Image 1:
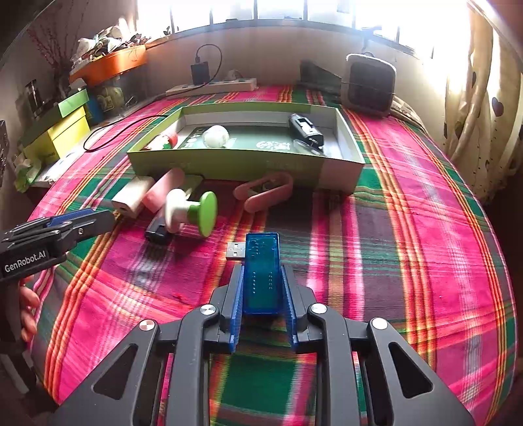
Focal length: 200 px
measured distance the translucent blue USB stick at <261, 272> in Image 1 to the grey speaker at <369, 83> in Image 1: 41.3 centimeters
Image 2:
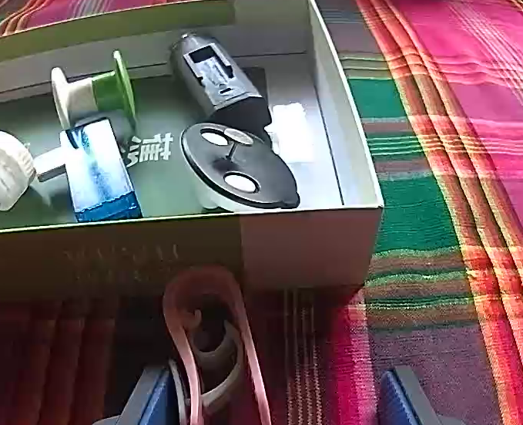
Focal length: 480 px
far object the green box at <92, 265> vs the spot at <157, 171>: The spot at <157, 171>
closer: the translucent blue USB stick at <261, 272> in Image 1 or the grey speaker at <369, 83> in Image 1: The translucent blue USB stick
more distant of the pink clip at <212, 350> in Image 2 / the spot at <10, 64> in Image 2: The spot at <10, 64> in Image 2
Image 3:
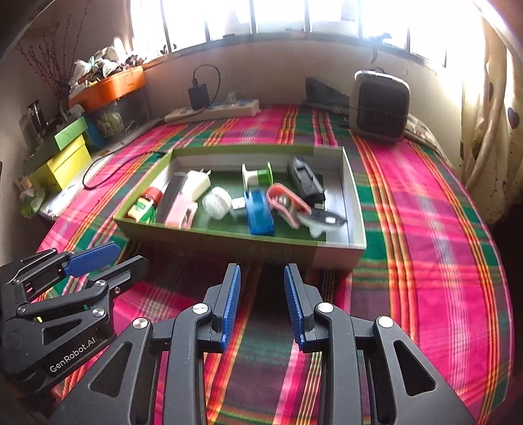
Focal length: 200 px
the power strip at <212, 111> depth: 43.3 centimeters
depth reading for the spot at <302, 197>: 19.6 centimeters
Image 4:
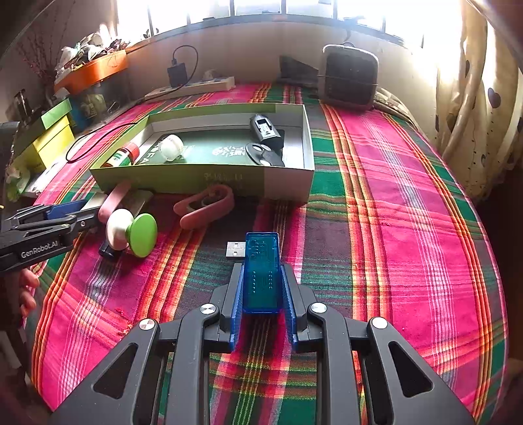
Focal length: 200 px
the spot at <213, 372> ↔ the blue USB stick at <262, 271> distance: 6.9 centimeters
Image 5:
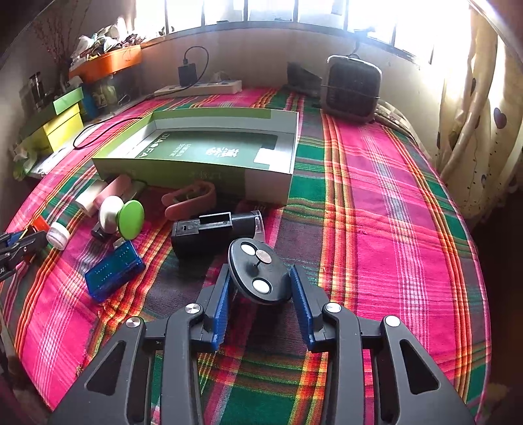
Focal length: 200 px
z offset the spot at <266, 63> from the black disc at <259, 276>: 33.5 centimeters
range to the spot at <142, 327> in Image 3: 6.0 centimeters
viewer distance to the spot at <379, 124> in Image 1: 31.3 centimeters
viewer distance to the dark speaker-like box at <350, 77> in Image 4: 27.7 centimeters
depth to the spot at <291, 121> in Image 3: 39.2 centimeters
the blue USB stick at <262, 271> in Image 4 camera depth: 11.4 centimeters
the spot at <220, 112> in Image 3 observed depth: 43.3 centimeters
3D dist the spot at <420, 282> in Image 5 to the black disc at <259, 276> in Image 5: 13.9 centimeters
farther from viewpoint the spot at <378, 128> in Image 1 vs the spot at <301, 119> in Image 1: The spot at <378, 128> in Image 1
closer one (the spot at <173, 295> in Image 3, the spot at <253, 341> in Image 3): The spot at <253, 341> in Image 3
